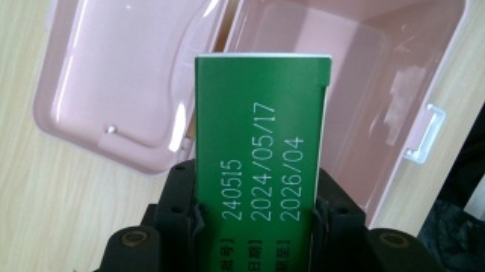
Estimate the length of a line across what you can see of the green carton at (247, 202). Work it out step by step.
Actual size ≈ 3.0 cm
Edge pixels: (197, 202), (315, 203)
Size in the image = √((315 - 197)² + (203 - 202)²) = 118 px
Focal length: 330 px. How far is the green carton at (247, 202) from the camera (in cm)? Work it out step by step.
Depth = focal length × actual size / size in the image = 330 × 3.0 / 118 = 8.4 cm
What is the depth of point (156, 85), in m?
0.305
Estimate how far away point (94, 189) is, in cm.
42.5
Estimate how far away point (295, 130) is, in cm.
7.8
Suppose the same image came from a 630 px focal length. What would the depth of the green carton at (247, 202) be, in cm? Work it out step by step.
Depth = focal length × actual size / size in the image = 630 × 3.0 / 118 = 16.0 cm
